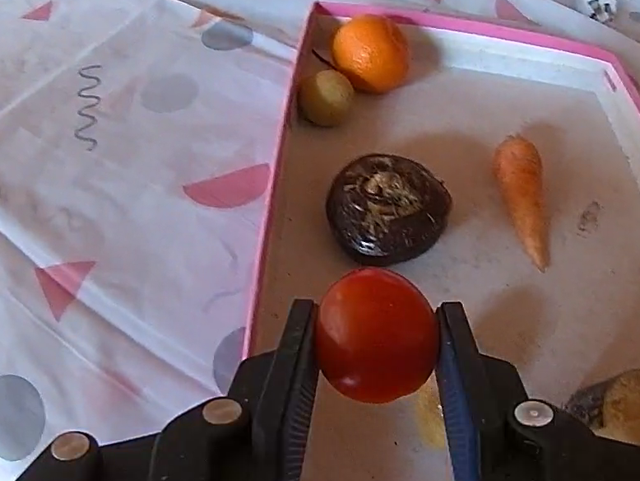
Applying a synthetic depth-of-field filter focused right near the lens, which would lose less detail, the red tomato at 376,328 or the dark round fruit at 385,205?
the red tomato
If a gripper meant to grasp the leftmost of the red tomato at 376,328 or the carrot at 517,164 in the image slipped onto the other one, which did it end up grasping?
the carrot
If something struck the patterned cloth at 19,127 on its left as seen in the photo, would the patterned cloth at 19,127 move toward the middle or the edge of the frame?
the middle
Suppose the carrot at 517,164 gets carried past the dark round fruit at 385,205 to its far side. Would it go right or left across the image?
left
In a y-up frame laid over the photo, is the y component of the offset vector from the red tomato at 376,328 toward the carrot at 517,164 negative or positive?
positive
